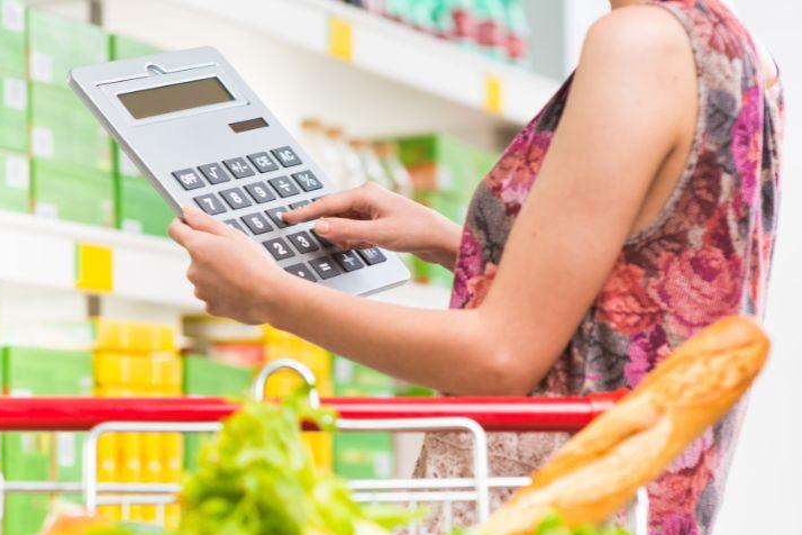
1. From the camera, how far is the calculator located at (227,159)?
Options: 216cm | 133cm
216cm
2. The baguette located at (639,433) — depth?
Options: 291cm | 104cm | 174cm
174cm
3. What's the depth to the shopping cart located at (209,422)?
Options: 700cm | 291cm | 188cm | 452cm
188cm
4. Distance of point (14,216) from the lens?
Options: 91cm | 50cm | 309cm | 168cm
309cm
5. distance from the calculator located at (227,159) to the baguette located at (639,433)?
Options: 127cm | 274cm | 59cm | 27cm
59cm
